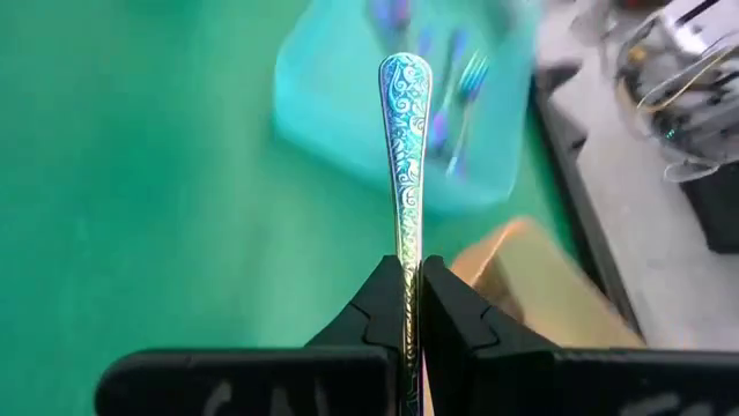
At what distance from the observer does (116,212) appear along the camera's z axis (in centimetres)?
23.5

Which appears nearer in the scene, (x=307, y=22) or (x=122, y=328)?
(x=122, y=328)

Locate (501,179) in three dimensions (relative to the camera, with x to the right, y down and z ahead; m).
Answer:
(0.103, -0.022, 0.294)

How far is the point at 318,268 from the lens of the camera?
10.84 inches

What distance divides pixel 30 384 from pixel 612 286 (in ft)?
1.505

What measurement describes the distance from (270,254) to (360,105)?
152 millimetres

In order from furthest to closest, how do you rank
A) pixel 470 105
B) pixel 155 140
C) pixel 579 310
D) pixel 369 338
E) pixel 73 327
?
pixel 470 105
pixel 579 310
pixel 155 140
pixel 73 327
pixel 369 338

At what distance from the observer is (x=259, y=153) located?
0.286 meters

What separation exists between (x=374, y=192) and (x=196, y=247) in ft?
0.463

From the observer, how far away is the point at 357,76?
0.340 metres

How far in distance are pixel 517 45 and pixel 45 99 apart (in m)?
0.411

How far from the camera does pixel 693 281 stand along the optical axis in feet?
5.951

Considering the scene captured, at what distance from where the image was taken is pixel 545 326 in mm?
334

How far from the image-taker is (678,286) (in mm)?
1752

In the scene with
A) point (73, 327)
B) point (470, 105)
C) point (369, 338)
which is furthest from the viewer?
point (470, 105)

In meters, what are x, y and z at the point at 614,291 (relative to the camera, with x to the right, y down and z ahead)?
(0.247, 0.085, 0.375)

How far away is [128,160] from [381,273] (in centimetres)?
22.9

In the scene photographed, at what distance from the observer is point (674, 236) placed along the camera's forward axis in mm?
1873

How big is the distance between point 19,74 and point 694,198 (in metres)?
2.659

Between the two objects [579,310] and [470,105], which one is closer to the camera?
[579,310]

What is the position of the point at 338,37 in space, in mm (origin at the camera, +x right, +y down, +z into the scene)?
(-29, -156, 345)

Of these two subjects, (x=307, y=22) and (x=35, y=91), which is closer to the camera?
(x=35, y=91)

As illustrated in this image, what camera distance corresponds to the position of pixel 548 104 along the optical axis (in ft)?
1.415
